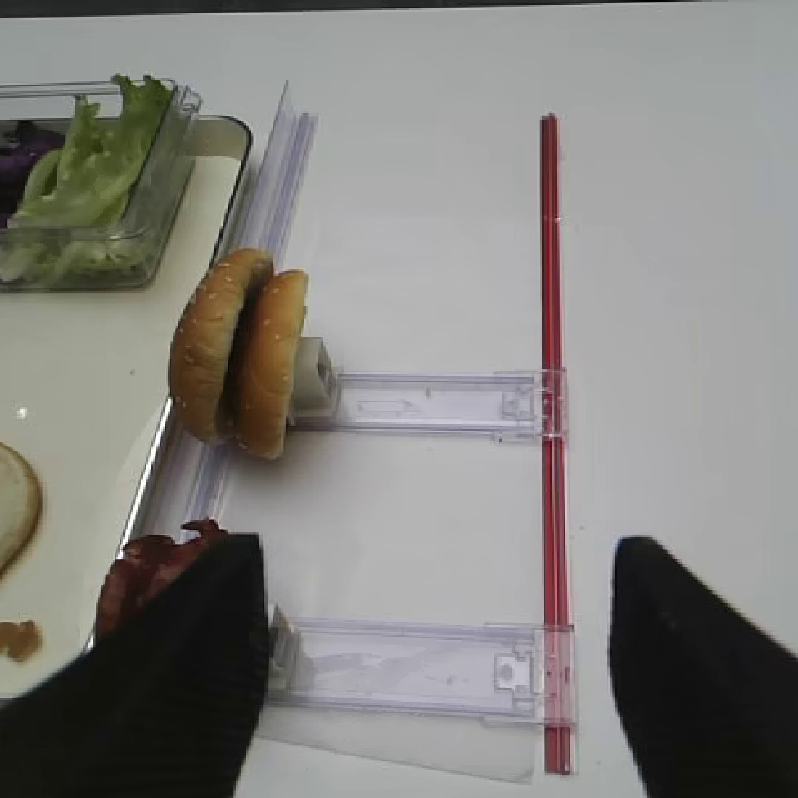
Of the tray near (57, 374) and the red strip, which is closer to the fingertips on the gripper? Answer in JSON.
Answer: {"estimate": "red strip"}
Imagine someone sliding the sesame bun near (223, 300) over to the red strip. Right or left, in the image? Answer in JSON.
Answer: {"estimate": "right"}
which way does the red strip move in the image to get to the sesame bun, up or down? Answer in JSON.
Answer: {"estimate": "up"}
